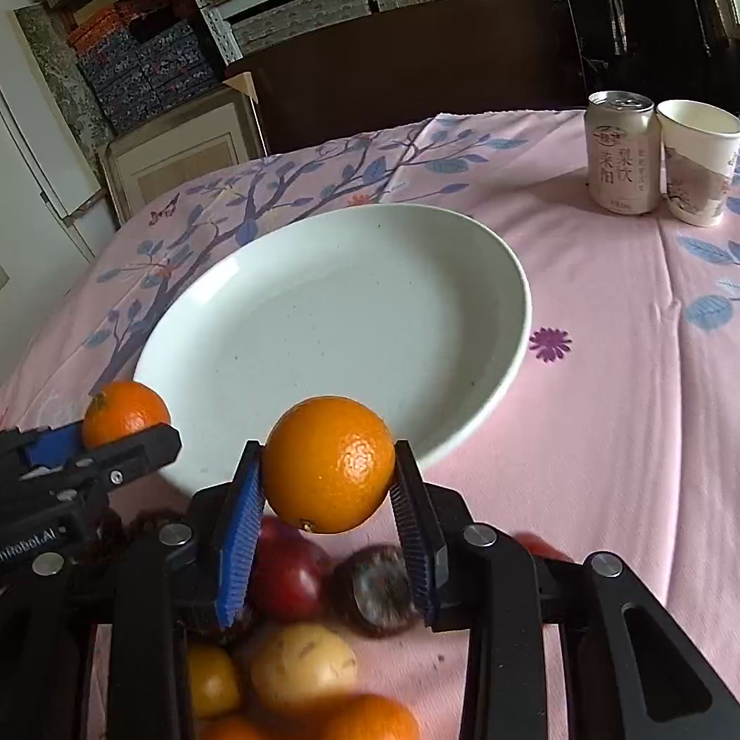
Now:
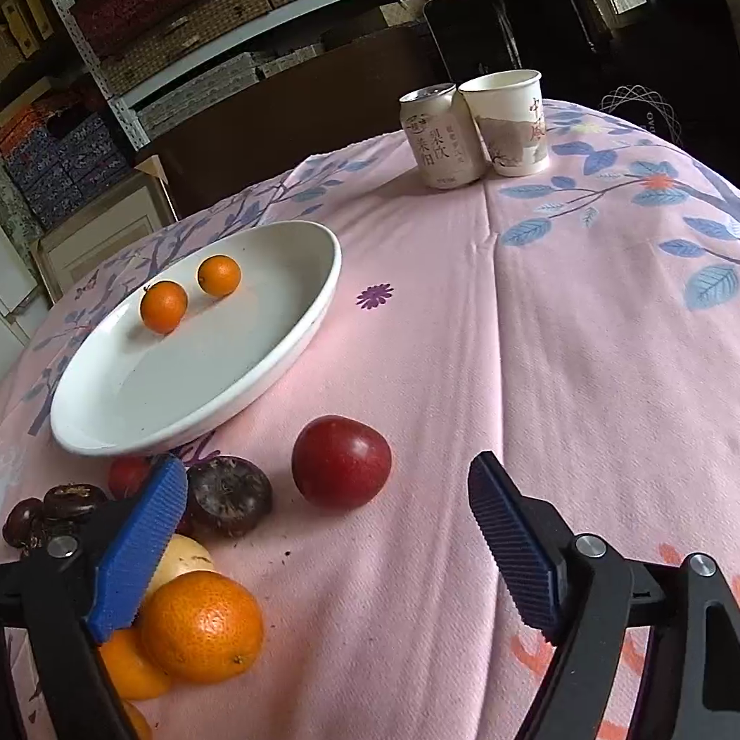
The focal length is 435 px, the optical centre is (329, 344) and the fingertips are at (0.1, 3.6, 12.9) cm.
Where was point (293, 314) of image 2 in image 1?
[455, 343]
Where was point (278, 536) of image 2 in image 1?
[431, 637]
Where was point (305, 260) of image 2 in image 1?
[468, 271]
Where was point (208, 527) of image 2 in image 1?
[362, 630]
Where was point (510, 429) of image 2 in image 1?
[678, 561]
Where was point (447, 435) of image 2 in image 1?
[626, 555]
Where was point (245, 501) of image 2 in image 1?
[410, 608]
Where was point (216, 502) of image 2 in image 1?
[377, 606]
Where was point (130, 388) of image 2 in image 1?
[233, 382]
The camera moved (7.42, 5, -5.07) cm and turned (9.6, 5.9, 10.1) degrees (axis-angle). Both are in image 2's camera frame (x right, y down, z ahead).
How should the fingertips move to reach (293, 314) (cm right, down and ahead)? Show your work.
Match in image 1: (455, 343)
Lens distortion: small
With the camera's turn undone = (455, 343) rotated by (-9.6, -5.9, -10.1) degrees = (413, 397)
Disparity in x = 413 - 293 = 120 px
Pixels from centre = 413 - 329 = 84 px
Depth = (focal length * move right - pixels from centre * move ahead) / disparity = (435 * 7.42 - 84 * (-5.07)) / 120 = (3227.7 - (-425.88)) / 120 = 3653.58 / 120 = 30.4 cm
Right of the camera = (x - centre x) * depth / focal length = (293 - 329) * 30.4 / 435 = -2.5 cm
Down from the camera = (y - centre y) * depth / focal length = (314 - 344) * 30.4 / 435 = -2.1 cm
From the fingertips = (right, down, depth) - fingertips = (-2.5, -2.1, 30.4) - (0.1, 3.6, 12.9) = (-2.6, -5.7, 17.5) cm
If I closed now, would that point be between the fingertips? no
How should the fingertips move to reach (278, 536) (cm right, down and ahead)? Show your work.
Match in image 1: (431, 637)
Lens distortion: too large to triangulate
Depth ≈ 18.1 cm
Right of the camera ≈ -2.3 cm
Down from the camera ≈ 8.6 cm
From the fingertips = (right, down, depth) - fingertips = (-2.3, 8.6, 18.1) - (0.1, 3.6, 12.9) = (-2.4, 5.0, 5.2) cm
If I closed now, would that point be between the fingertips? no
